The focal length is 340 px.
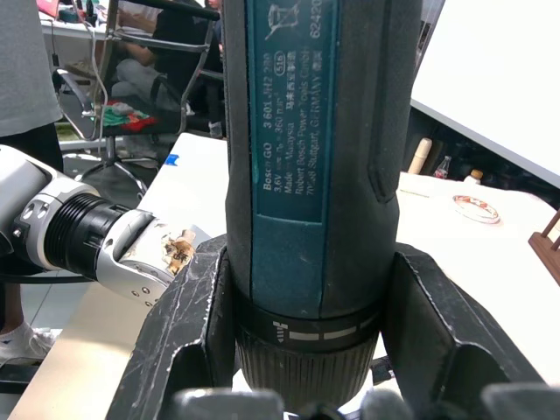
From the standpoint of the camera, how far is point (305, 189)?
0.197 ft

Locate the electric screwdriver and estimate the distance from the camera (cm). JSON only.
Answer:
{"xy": [314, 157], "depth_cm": 5.9}

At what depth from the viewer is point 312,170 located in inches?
2.33

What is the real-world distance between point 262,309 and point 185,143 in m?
0.59

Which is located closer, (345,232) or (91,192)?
(345,232)

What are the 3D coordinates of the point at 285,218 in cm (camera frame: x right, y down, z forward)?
(0.1, 0.2, 6.2)

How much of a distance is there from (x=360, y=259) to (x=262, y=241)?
0.02 metres

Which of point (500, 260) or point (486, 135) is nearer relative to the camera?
point (500, 260)

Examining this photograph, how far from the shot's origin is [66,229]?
0.22 metres

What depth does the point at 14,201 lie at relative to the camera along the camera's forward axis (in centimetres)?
22.1

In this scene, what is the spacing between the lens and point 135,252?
0.21 m

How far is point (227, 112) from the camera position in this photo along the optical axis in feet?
0.21

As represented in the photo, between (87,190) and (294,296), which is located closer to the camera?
(294,296)

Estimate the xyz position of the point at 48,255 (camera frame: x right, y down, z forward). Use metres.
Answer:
(-0.151, 0.030, 0.222)

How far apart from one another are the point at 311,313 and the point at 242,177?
0.03 meters

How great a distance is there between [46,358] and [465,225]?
57.2cm

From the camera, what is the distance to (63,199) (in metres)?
0.23

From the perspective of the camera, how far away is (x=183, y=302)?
6.3cm
